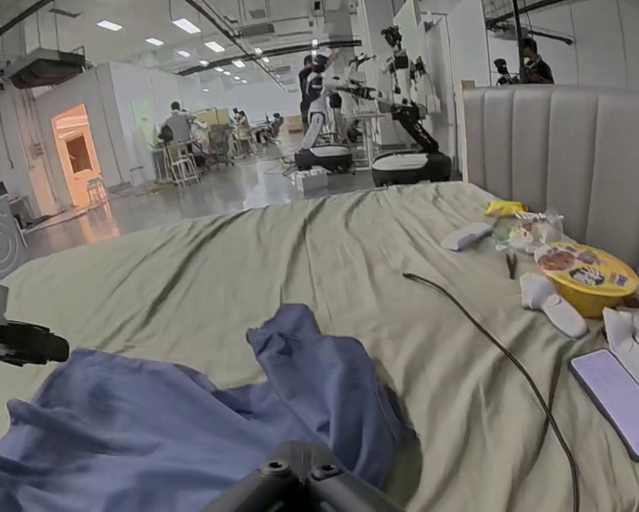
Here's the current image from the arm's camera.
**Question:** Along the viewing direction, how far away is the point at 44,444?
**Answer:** 268 mm

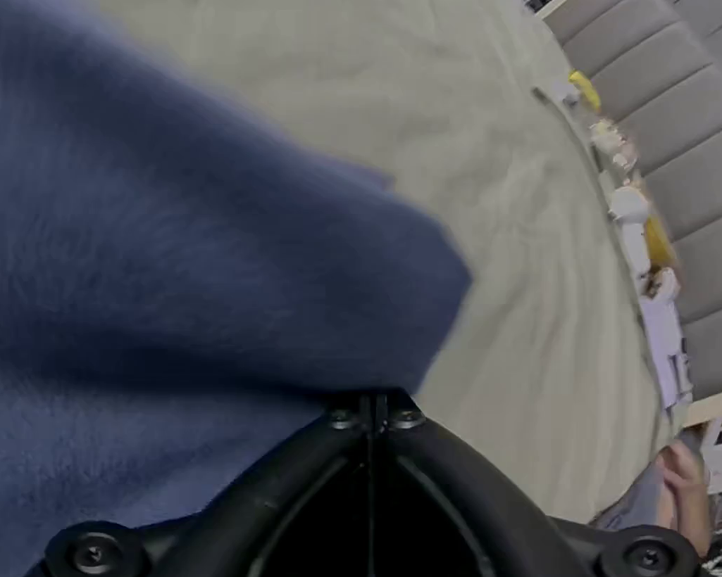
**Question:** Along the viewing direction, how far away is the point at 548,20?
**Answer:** 918 mm

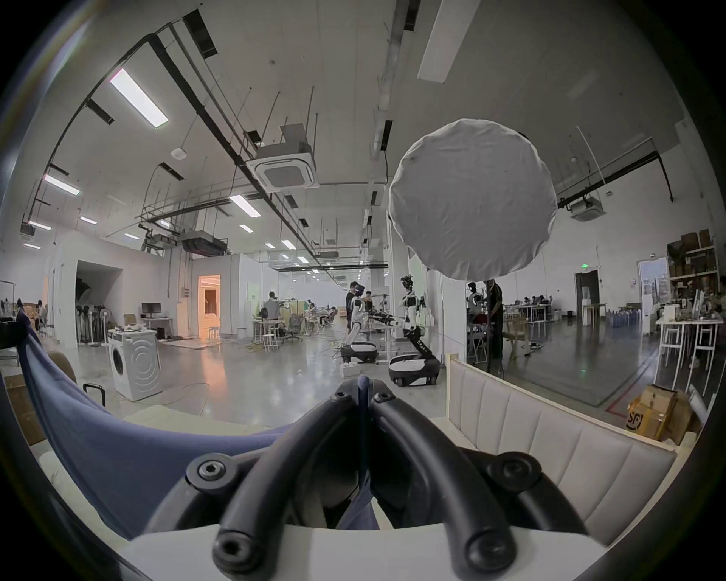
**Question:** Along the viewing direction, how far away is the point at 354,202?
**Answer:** 7624 mm

